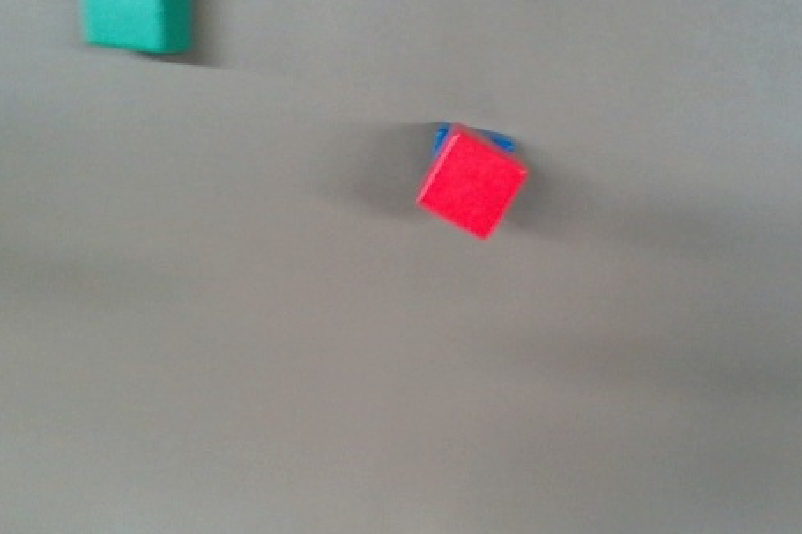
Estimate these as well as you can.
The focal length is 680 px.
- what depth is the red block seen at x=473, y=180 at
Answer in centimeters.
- Roughly 41.3 cm.
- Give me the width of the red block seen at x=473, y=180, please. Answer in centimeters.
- Roughly 5.4 cm.
